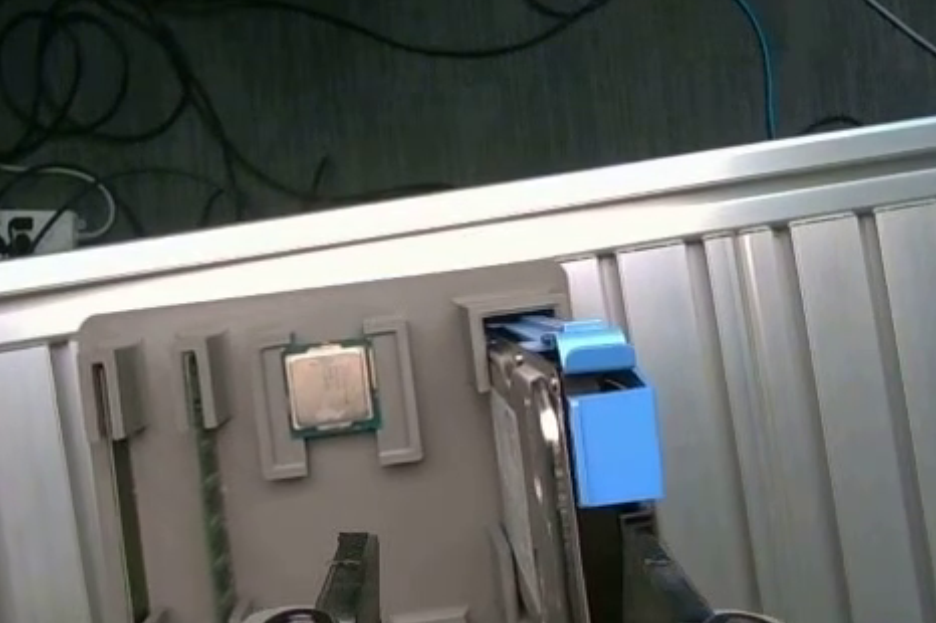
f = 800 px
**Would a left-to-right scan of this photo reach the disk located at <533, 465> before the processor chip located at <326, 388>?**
no

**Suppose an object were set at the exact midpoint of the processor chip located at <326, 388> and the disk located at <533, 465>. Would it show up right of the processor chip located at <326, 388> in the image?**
yes

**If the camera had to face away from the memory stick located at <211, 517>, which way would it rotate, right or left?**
right

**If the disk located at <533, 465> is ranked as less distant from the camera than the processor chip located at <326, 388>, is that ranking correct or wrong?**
correct

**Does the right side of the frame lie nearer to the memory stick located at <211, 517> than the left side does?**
no

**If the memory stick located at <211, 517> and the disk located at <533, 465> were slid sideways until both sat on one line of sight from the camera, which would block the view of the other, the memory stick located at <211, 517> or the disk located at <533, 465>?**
the disk

